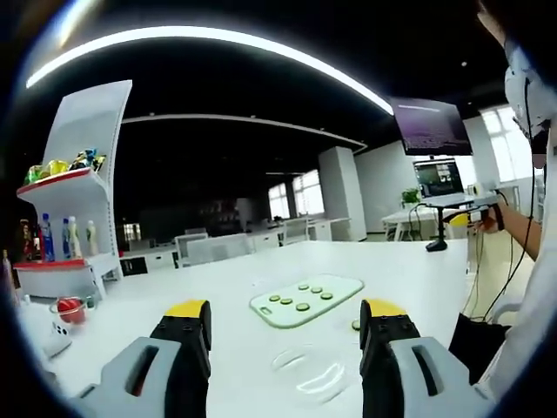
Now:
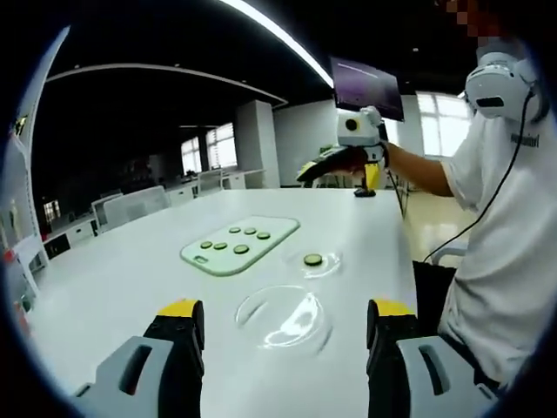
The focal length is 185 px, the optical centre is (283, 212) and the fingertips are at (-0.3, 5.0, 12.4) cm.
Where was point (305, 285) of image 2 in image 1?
[343, 348]
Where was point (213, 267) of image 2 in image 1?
[274, 319]
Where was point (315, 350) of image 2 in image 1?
[323, 401]
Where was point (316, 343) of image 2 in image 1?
[327, 396]
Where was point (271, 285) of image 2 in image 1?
[316, 343]
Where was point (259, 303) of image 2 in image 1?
[298, 356]
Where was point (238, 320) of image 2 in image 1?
[275, 364]
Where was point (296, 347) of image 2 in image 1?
[311, 396]
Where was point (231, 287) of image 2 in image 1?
[282, 338]
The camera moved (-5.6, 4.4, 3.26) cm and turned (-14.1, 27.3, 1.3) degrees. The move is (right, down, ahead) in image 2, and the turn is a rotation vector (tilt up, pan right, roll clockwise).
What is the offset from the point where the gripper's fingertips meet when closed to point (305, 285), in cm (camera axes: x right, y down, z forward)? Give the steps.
Same point in image 1: (343, 348)
Lens distortion: too large to triangulate
Estimated depth: about 25.2 cm
Right of the camera: about 3.1 cm
Down from the camera: about 10.6 cm
Offset = (right, down, depth) - fingertips = (3.1, 10.6, 25.2) - (-0.3, 5.0, 12.4) = (3.4, 5.6, 12.8) cm
Between the fingers? no
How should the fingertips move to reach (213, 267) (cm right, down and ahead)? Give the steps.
Same point in image 1: (274, 319)
Lens distortion: too large to triangulate
Estimated depth: about 30.6 cm
Right of the camera: about -12.7 cm
Down from the camera: about 10.1 cm
Offset = (right, down, depth) - fingertips = (-12.7, 10.1, 30.6) - (-0.3, 5.0, 12.4) = (-12.4, 5.1, 18.2) cm
Between the fingers? no
